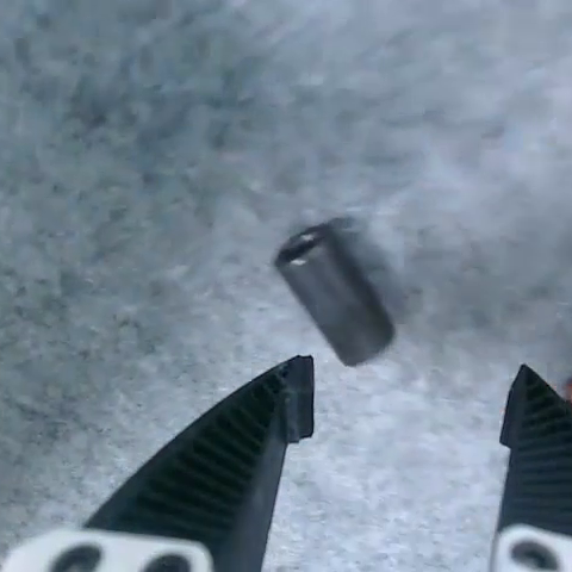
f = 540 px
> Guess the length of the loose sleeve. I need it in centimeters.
3.7 cm
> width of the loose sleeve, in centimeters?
1.7 cm
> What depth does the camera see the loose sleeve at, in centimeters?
13.0 cm
